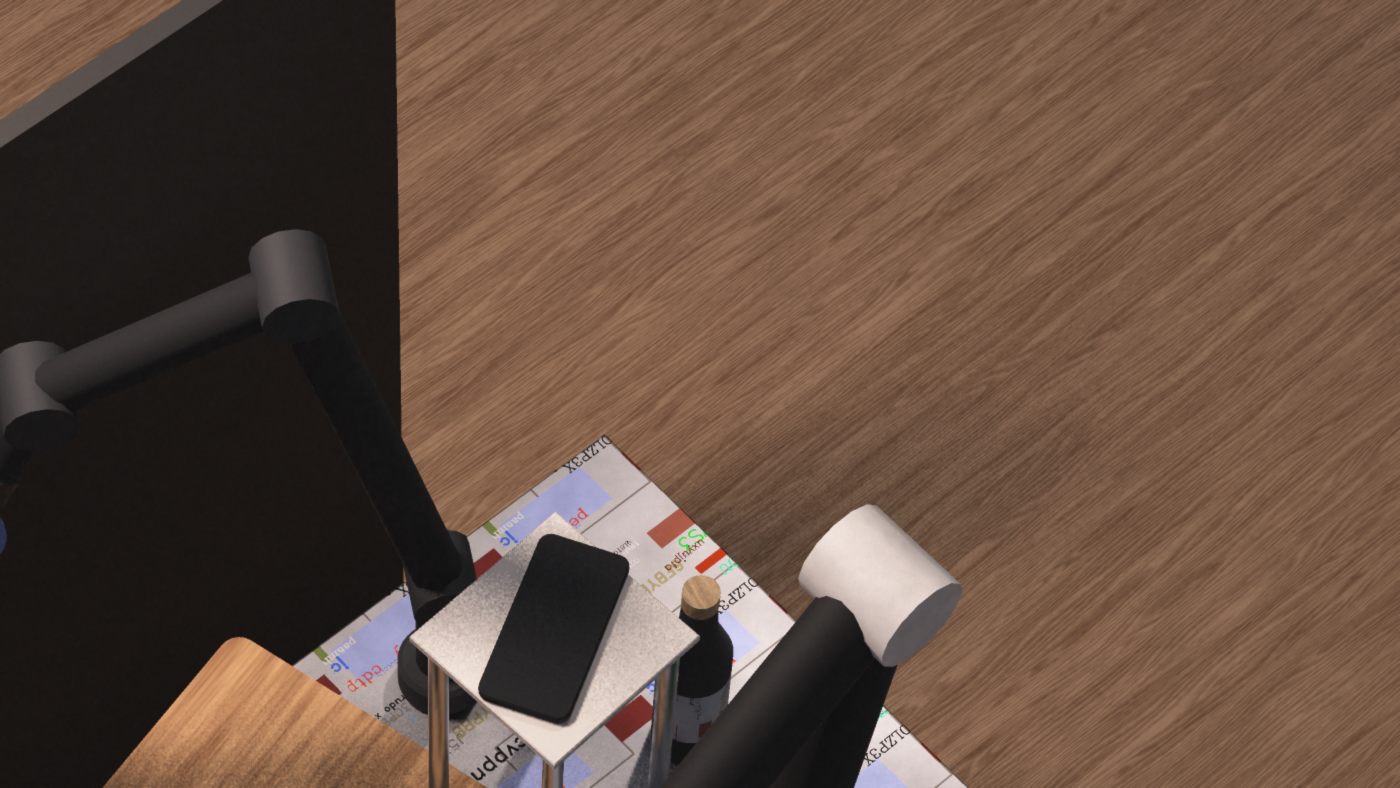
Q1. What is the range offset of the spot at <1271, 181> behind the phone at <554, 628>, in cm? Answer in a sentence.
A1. Relative to the phone at <554, 628>, the spot at <1271, 181> is further back by 150 centimeters.

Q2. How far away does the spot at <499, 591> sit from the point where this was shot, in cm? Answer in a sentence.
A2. The range from the camera to the spot at <499, 591> is 342 centimeters.

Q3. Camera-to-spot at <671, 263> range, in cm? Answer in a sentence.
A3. The range from the camera to the spot at <671, 263> is 481 centimeters.

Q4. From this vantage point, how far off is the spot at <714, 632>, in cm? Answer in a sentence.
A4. The picture puts the spot at <714, 632> at a depth of 352 centimeters.

